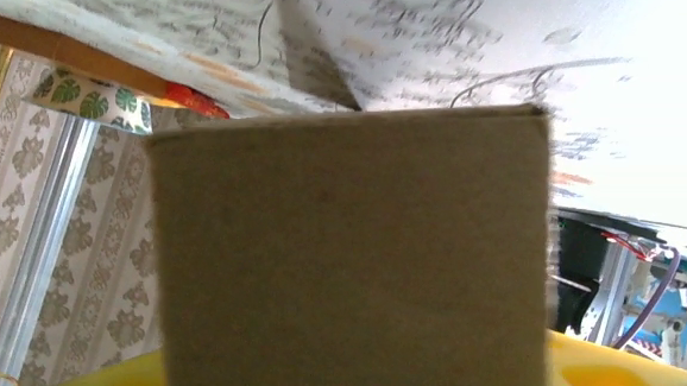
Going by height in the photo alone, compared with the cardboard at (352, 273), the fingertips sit lower.
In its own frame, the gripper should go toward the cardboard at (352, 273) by 0.3 centimetres to the left and 3.8 centimetres up.
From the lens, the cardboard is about 5.3 centimetres away.
